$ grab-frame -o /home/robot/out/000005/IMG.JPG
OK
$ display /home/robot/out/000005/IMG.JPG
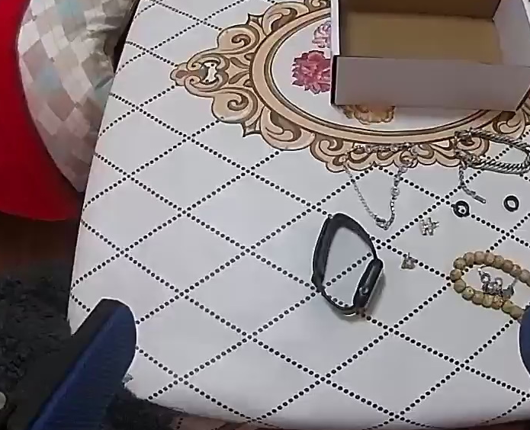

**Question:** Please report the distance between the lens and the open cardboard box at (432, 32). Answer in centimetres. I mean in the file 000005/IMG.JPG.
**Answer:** about 41.3 cm

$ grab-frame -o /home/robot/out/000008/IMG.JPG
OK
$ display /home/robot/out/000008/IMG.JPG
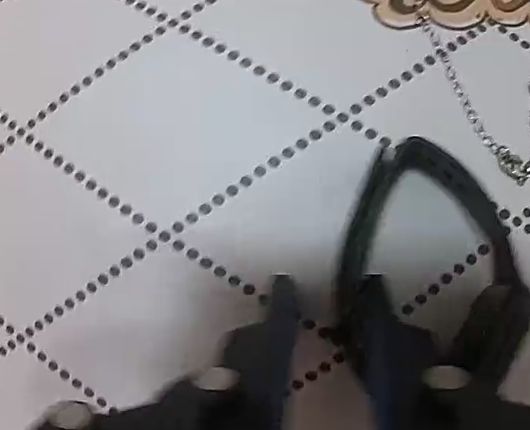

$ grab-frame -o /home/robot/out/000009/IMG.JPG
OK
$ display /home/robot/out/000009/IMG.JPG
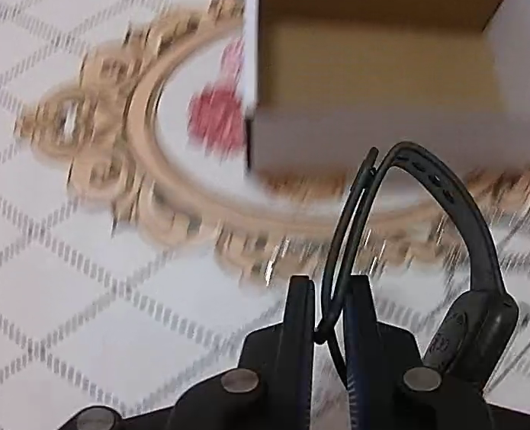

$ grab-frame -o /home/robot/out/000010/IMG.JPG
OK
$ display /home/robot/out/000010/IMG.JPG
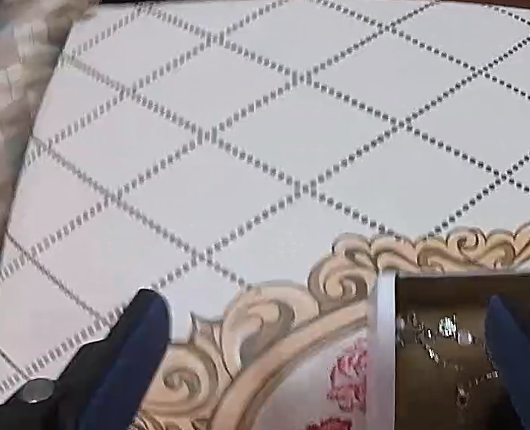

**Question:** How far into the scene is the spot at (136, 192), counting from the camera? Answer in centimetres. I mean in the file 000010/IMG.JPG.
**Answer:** about 25.1 cm

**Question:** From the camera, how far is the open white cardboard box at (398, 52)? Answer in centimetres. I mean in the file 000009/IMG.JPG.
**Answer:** about 29.1 cm

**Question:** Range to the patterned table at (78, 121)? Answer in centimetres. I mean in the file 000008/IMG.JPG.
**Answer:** about 13.9 cm

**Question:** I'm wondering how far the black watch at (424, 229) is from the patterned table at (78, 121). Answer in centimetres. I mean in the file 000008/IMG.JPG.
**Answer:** about 11.2 cm

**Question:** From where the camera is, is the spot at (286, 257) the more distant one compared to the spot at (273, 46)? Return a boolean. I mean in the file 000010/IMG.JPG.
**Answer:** false

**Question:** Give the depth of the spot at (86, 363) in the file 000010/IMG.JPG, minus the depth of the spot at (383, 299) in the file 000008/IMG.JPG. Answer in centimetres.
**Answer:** -3.2 cm

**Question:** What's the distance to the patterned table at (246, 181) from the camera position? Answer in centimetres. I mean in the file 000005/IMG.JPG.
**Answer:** about 38.6 cm

